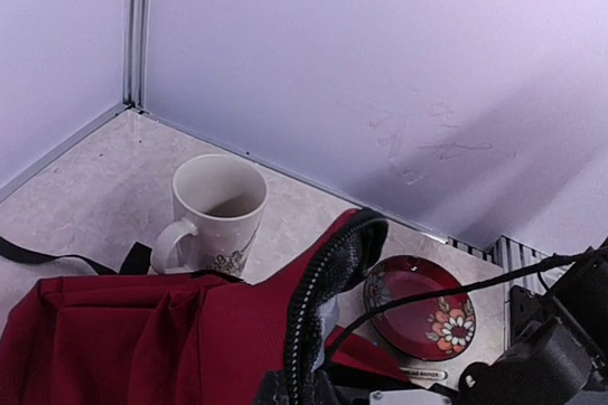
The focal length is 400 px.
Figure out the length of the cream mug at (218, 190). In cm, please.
11.9 cm
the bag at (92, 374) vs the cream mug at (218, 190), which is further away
the cream mug
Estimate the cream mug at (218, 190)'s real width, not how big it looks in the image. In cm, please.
8.0 cm
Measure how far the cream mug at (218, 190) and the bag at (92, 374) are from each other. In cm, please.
22.8 cm
